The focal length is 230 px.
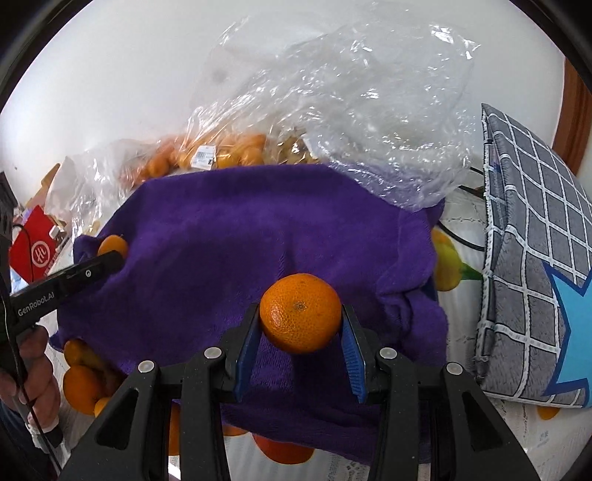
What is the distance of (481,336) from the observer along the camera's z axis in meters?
0.10

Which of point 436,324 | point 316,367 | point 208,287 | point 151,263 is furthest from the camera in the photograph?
point 151,263

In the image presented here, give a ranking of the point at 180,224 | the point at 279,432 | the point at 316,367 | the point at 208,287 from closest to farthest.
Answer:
the point at 279,432, the point at 316,367, the point at 208,287, the point at 180,224

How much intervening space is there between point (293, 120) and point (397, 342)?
26.1 centimetres

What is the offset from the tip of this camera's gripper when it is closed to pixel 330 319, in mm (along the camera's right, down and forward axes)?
(13, -5, -27)

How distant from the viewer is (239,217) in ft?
0.72

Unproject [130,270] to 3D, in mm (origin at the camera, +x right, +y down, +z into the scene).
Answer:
(-178, 19, 191)

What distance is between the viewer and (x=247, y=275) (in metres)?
0.17

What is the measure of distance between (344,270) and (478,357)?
0.11 meters

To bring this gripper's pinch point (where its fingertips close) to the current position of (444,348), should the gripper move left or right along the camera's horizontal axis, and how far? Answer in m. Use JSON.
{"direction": "right", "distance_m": 0.068}

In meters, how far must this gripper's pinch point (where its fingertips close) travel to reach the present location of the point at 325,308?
0.03

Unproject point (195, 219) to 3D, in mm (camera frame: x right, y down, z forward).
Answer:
(-114, -36, 230)

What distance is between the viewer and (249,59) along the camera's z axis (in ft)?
0.81

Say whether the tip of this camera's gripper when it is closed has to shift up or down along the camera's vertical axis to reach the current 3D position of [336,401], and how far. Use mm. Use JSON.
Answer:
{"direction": "down", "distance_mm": 41}

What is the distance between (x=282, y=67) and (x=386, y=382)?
1.168ft

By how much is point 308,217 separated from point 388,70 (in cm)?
16.2

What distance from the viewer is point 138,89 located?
294mm

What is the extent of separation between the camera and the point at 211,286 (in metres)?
0.17

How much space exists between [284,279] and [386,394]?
0.07m

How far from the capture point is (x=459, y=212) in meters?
0.19

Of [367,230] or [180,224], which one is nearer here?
[367,230]

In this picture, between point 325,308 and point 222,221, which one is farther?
point 222,221

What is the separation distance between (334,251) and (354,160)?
0.270ft

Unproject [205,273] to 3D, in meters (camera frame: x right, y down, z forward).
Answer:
(-0.077, 0.018, 0.176)

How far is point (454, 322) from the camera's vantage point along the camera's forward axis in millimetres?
127

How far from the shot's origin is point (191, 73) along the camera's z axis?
27.4cm

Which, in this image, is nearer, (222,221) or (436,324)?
(436,324)
